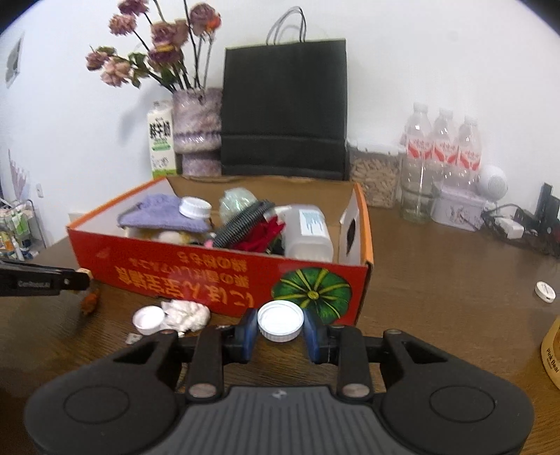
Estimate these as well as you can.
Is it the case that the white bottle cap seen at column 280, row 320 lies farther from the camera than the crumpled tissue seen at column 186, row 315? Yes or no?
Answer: No
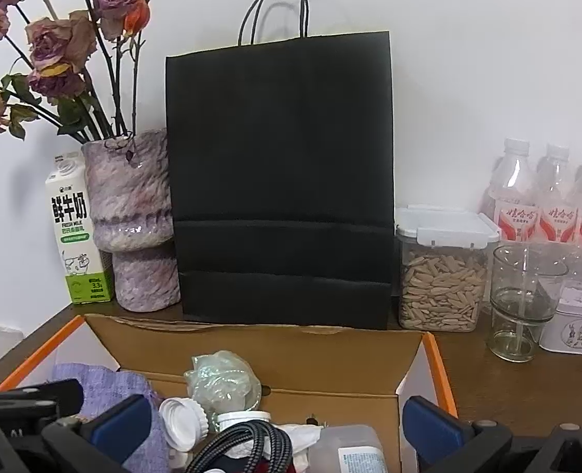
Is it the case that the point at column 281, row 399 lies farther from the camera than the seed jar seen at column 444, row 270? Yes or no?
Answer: No
